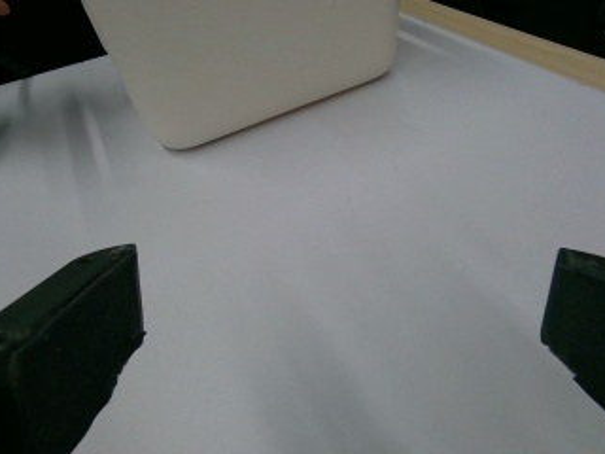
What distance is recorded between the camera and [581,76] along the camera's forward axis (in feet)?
1.202

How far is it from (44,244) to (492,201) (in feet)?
1.007

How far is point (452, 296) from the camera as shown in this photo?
0.715 feet

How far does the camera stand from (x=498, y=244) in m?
0.239

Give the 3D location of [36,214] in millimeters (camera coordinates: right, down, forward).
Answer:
(-204, -9, 311)

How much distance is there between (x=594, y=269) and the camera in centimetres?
7.8

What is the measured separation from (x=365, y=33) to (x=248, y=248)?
8.55 inches

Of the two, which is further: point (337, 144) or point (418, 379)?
point (337, 144)

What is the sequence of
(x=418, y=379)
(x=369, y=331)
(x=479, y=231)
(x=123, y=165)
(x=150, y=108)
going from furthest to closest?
(x=123, y=165) > (x=150, y=108) > (x=479, y=231) > (x=369, y=331) > (x=418, y=379)

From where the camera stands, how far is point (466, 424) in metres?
0.174

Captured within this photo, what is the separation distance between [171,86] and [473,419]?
27.9cm

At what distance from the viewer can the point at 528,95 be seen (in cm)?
34.8

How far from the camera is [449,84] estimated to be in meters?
0.375

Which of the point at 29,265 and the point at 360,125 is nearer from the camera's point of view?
the point at 29,265

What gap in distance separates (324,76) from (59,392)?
1.097ft

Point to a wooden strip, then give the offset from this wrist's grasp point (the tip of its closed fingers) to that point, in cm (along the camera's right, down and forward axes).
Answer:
(562,67), offset (23.5, -15.8, 27.0)

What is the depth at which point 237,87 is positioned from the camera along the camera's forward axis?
321mm

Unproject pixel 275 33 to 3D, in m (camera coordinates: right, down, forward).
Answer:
(-0.021, -0.146, 0.307)
